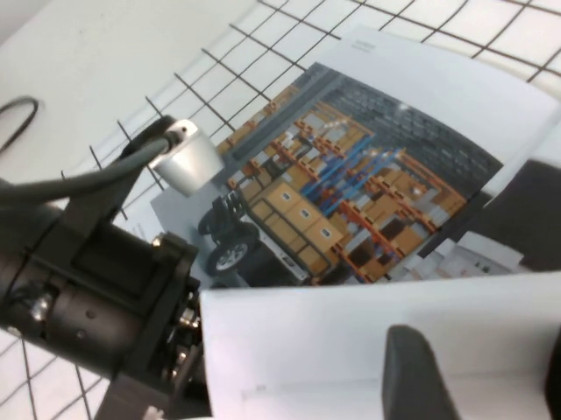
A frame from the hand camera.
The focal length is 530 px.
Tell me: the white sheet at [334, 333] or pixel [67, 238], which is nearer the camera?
white sheet at [334, 333]

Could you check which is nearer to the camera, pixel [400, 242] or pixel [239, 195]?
pixel [400, 242]

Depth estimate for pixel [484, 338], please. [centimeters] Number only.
14.2

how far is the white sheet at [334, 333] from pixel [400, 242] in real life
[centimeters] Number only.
16.2

